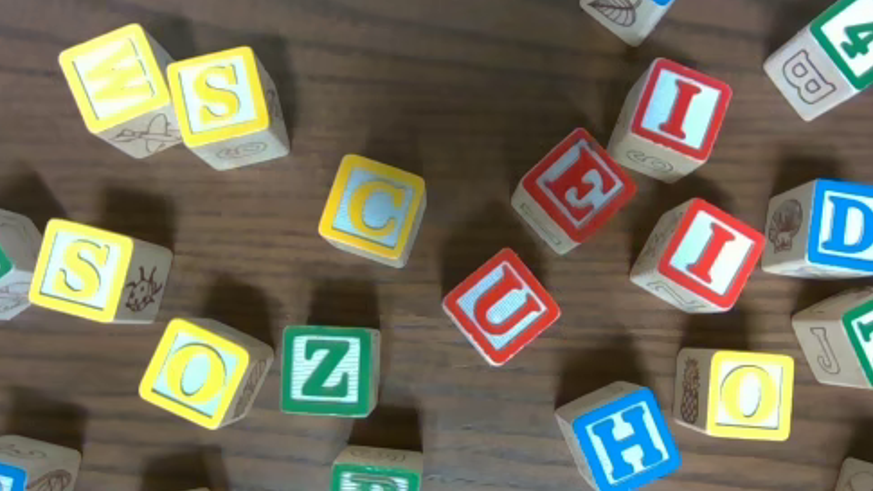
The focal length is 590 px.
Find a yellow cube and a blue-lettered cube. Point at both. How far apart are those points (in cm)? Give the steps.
Yellow cube: at (377, 198), depth ≈ 19.8 cm
Blue-lettered cube: at (830, 216), depth ≈ 20.2 cm
Difference in the image plane ≈ 15.7 cm
Depth difference = 20.2 − 19.8 = 0.4 cm
Distance = √(difference in the image plane² + depth difference²) = √(15.7² + 0.4²) = 15.7 cm
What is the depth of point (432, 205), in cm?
22.8
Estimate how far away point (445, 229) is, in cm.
22.8
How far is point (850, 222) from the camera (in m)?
0.202
